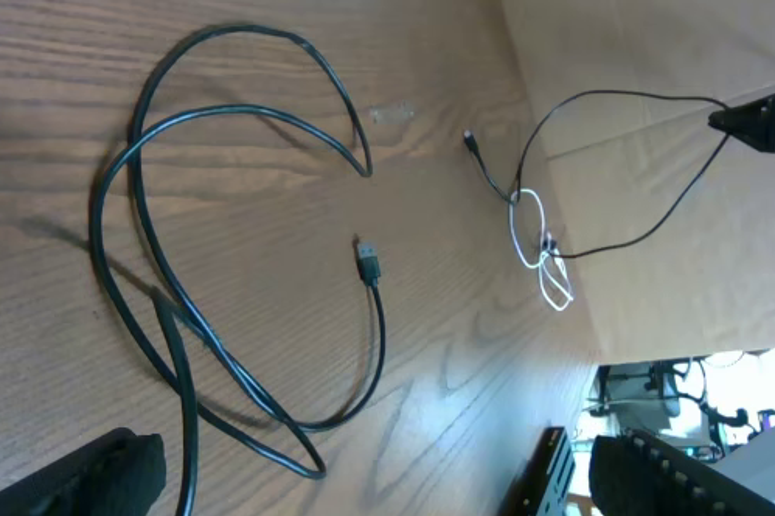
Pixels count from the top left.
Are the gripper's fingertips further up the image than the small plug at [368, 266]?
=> No.
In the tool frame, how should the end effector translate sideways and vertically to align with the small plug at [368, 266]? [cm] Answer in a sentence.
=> Go 1.0 cm to the left and 9.4 cm down.
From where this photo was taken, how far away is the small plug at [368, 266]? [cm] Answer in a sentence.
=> Its depth is about 40.0 cm.
